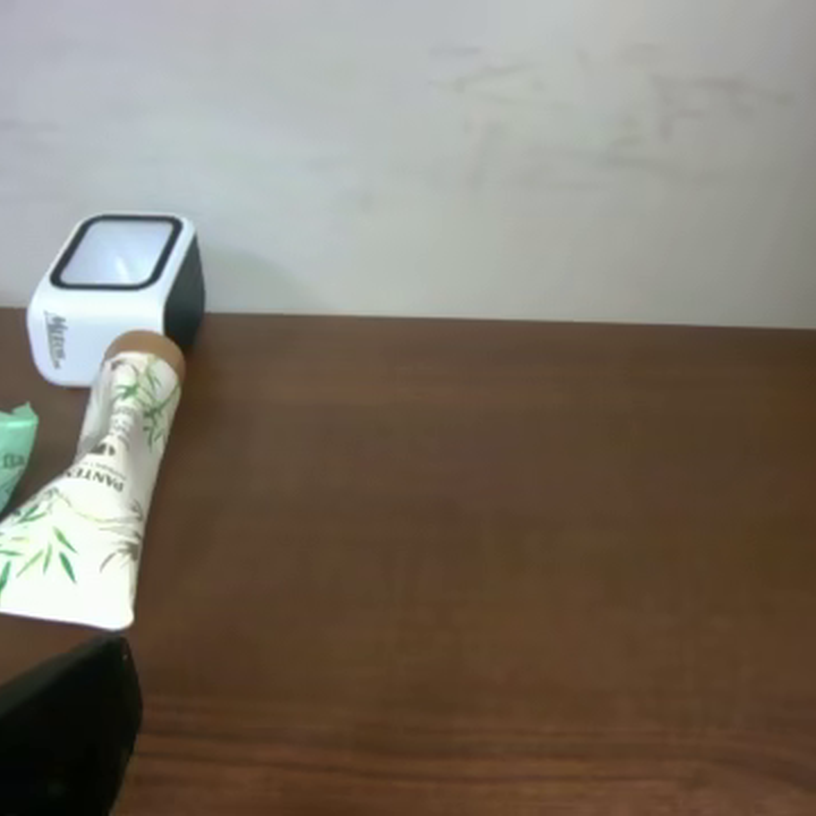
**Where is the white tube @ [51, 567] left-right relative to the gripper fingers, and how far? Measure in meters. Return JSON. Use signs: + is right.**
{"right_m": -0.189}

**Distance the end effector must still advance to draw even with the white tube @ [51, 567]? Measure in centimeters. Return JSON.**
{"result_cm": 18.0}

